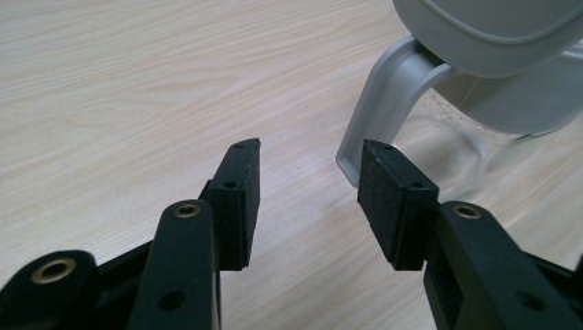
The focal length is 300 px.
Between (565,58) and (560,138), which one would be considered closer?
(565,58)

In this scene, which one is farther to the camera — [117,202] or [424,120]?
[424,120]

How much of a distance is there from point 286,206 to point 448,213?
10.6 cm

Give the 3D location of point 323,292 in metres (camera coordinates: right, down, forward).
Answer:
(0.016, 0.061, 0.144)

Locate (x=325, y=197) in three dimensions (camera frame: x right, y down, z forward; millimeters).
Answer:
(20, 19, 176)

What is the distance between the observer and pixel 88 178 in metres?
0.171

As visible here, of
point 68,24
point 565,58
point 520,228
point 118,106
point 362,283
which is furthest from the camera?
point 68,24

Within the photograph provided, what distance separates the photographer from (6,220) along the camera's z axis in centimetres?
15.3

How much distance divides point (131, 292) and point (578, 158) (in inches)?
11.08

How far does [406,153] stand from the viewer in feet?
0.658

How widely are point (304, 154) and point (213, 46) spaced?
5.41 inches

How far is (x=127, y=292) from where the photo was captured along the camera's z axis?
6.4 cm

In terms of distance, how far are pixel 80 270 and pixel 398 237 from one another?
0.075 meters

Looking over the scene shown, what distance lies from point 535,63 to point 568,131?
202 mm

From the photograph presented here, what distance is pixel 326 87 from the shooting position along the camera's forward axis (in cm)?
23.5

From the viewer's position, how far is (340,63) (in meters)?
0.255

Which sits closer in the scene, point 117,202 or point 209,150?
point 117,202

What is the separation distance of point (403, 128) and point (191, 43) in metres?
0.189

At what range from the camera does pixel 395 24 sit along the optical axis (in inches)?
11.94

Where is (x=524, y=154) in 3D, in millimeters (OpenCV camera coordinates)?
(164, -7, 209)

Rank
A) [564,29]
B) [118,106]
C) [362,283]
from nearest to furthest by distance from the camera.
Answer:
[564,29]
[362,283]
[118,106]

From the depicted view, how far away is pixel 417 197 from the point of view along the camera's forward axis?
0.078 meters

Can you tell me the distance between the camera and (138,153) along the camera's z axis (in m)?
0.184
